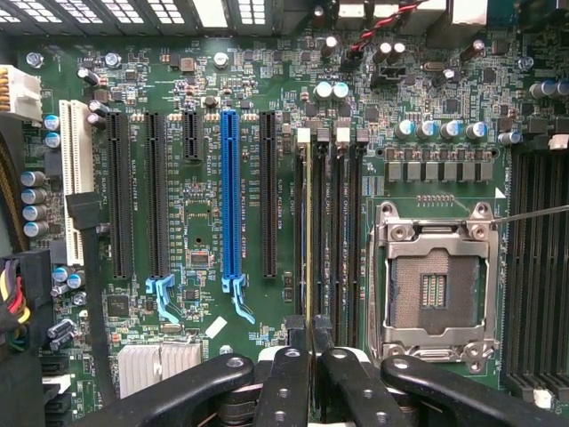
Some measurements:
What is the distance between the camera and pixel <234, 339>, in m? Approx. 0.204 meters.
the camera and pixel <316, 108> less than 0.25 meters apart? Yes.
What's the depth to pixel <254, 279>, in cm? Approx. 20.1 centimeters.
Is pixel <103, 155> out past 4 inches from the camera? Yes.
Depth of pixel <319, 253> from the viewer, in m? Approx. 0.199 meters.
